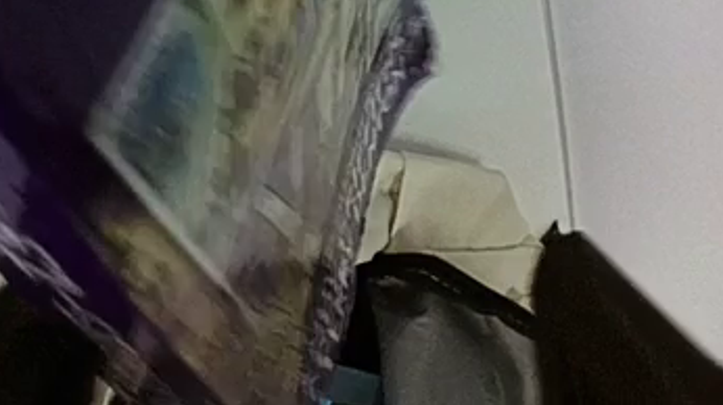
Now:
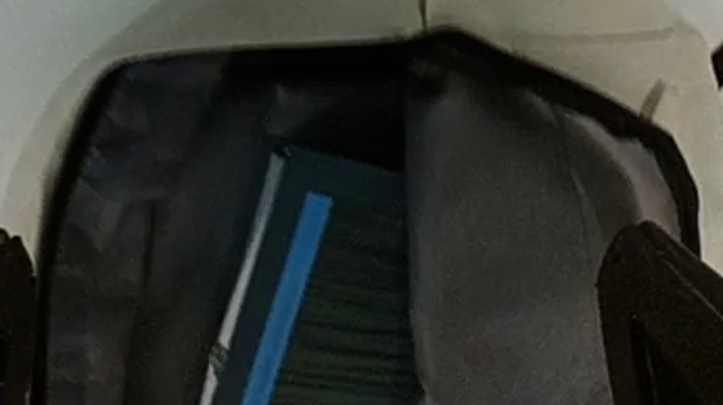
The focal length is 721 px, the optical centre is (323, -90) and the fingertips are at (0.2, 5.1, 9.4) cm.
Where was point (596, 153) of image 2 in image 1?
[505, 351]
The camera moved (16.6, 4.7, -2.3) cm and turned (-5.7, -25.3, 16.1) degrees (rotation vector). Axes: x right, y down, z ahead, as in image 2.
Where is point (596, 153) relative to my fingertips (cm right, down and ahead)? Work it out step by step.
Match in image 1: (505, 351)
Lens distortion: too large to triangulate
Depth ≈ 26.1 cm
Right of the camera ≈ 10.8 cm
Down from the camera ≈ 9.7 cm
Offset = (right, down, depth) − fingertips = (10.8, 9.7, 26.1) − (0.2, 5.1, 9.4) = (10.6, 4.6, 16.7) cm
Between the fingers? no
